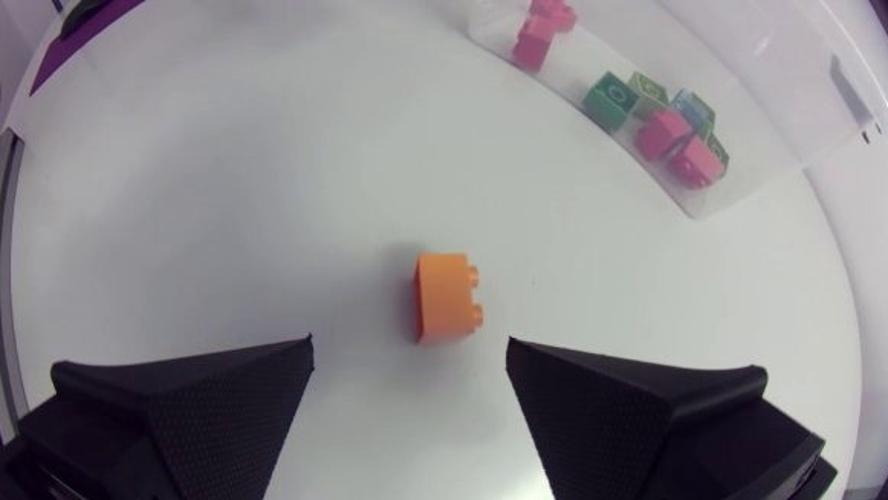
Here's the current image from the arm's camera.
- max dimension of the orange brick located at (447, 277): 0.032 m
- width of the orange brick located at (447, 277): 0.021 m
- true distance the orange brick located at (447, 277) to the green brick located at (609, 100): 0.166 m
